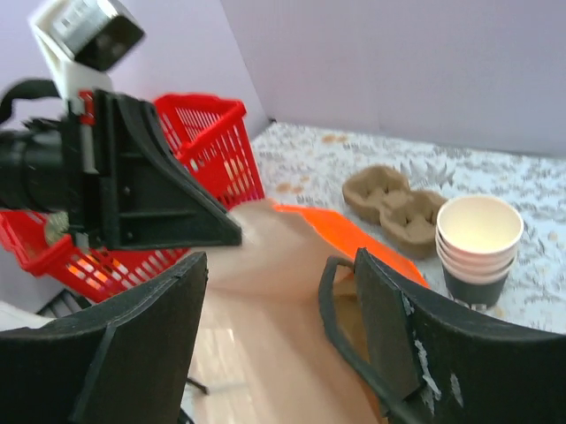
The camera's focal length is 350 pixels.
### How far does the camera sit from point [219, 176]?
Approximately 26.1 inches.

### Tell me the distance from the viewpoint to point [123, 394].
I'd estimate 2.9 inches.

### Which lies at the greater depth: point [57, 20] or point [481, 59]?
The more distant is point [481, 59].

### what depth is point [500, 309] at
Its depth is about 18.5 inches.

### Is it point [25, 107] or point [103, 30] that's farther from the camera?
The farther one is point [25, 107].

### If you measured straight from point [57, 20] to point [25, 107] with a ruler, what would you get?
Roughly 23.5 inches.

